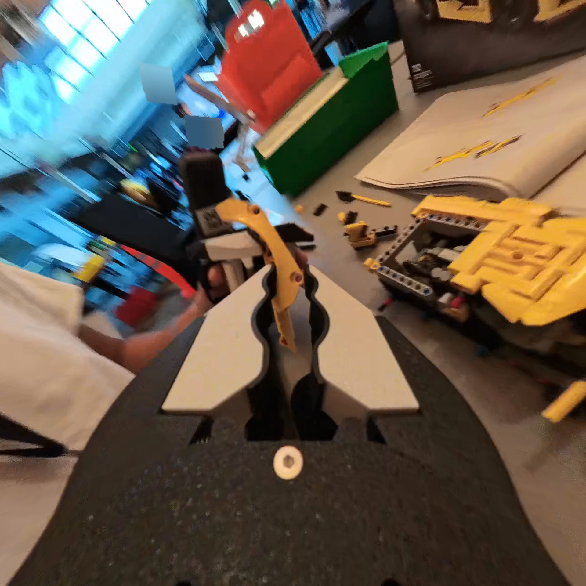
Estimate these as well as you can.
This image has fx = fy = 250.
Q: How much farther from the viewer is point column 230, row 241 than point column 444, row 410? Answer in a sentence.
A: Compared with point column 444, row 410, point column 230, row 241 is farther from the lens by 111 mm.
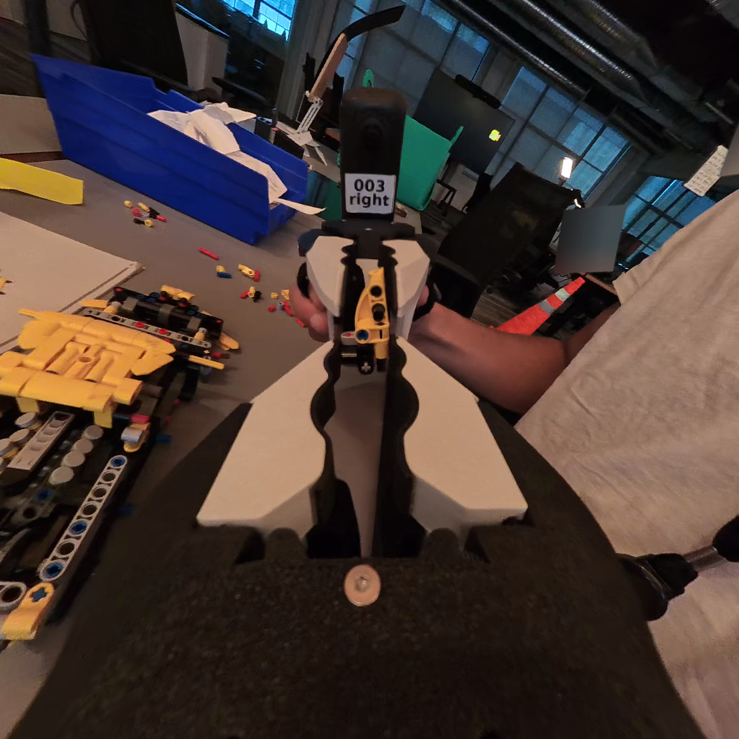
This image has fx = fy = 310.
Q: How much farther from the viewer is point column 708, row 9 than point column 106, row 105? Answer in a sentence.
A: Compared with point column 106, row 105, point column 708, row 9 is farther from the lens by 2557 mm.
